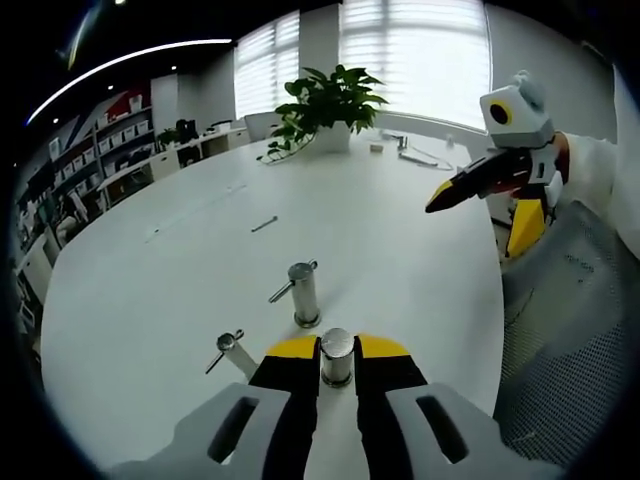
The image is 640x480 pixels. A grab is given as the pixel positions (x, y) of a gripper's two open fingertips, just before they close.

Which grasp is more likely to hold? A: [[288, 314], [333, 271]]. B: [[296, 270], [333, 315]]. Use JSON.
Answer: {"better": "B", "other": "finger_hits_object"}

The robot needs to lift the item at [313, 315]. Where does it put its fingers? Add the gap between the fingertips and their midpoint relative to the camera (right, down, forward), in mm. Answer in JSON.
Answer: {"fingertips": [[260, 325], [328, 275]], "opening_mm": 78, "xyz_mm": [-32, 46, 175]}

